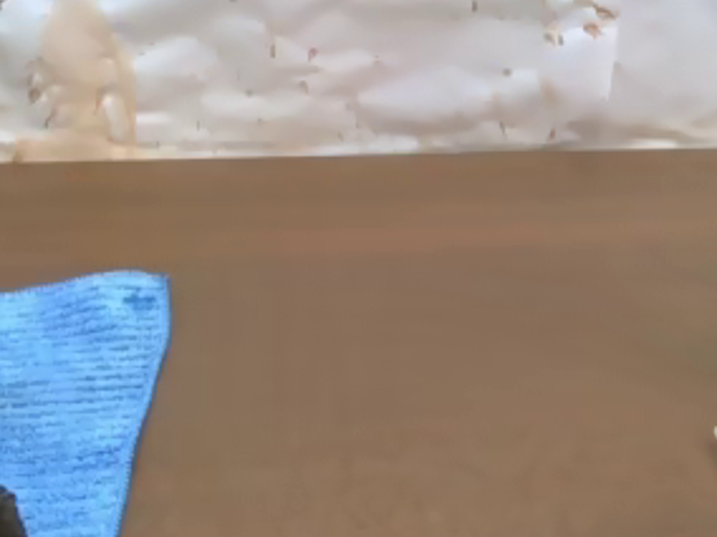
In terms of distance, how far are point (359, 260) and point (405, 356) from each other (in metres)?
0.096

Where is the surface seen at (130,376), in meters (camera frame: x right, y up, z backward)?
(-0.105, -0.050, -0.387)

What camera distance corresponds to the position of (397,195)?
0.563 m

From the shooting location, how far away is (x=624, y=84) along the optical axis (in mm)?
617

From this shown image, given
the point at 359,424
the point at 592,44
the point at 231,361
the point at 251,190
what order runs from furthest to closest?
the point at 592,44 > the point at 251,190 > the point at 231,361 > the point at 359,424

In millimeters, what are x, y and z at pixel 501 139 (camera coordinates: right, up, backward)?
(111, 100, -629)

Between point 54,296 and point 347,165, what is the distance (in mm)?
241

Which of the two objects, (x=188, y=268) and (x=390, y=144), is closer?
(x=188, y=268)

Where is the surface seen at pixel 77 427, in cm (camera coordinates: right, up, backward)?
(-11.9, -6.7, -35.7)

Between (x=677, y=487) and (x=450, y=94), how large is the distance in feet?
1.167

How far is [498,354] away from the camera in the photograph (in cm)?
41.0

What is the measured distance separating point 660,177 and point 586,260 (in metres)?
0.151

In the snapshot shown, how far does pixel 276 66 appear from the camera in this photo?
58.4cm

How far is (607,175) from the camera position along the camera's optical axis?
1.948ft

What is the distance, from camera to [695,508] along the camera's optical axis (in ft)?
1.066

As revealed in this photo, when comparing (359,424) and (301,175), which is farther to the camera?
(301,175)

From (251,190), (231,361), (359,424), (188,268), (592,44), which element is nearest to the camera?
(359,424)

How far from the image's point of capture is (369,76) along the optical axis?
0.595 m

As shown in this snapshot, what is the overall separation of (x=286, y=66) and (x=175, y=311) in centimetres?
22.7

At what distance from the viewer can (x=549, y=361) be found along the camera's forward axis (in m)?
0.407

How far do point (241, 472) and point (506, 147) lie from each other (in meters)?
0.378

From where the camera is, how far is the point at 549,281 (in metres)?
0.471

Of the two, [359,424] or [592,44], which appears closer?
[359,424]
